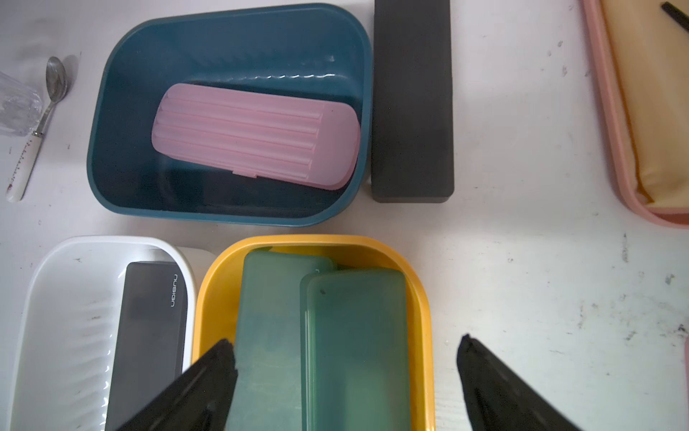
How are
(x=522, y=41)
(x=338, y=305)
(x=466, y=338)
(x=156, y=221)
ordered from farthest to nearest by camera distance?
(x=156, y=221) → (x=522, y=41) → (x=338, y=305) → (x=466, y=338)

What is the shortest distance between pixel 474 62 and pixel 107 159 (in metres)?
0.349

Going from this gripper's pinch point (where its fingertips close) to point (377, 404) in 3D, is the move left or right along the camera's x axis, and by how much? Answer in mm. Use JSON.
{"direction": "right", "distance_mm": 19}

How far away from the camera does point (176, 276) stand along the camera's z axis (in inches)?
8.73

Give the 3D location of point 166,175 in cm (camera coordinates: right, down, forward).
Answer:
(-19.6, -3.9, 26.4)

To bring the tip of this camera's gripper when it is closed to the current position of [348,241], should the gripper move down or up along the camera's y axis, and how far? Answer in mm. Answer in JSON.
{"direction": "up", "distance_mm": 33}

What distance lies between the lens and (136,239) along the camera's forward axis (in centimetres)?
19.2

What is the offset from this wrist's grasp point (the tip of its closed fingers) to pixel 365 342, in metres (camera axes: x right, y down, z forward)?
(0.012, 0.021, 0.049)

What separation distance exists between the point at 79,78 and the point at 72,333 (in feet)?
0.958

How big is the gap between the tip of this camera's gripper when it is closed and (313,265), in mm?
83

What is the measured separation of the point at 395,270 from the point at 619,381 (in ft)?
0.638

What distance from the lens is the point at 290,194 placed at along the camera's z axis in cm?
23.9

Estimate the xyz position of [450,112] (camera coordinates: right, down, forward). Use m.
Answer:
(0.090, -0.080, 0.204)

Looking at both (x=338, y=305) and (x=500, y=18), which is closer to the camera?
(x=338, y=305)

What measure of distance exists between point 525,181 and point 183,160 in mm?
337

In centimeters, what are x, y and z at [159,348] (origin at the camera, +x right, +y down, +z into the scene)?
(-16.6, 11.3, 21.5)

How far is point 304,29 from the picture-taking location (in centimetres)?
21.3

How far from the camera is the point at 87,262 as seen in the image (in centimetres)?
22.7

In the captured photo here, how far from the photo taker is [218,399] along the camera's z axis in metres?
0.086

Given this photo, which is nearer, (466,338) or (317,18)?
(466,338)

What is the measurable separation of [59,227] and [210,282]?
269 millimetres

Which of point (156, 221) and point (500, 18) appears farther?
point (156, 221)

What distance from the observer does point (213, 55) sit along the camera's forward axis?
245 mm

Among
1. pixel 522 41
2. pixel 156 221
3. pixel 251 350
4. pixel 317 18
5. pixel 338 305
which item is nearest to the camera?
pixel 338 305

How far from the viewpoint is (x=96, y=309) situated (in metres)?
0.247

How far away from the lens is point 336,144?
21.7 cm

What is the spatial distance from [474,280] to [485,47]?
203 millimetres
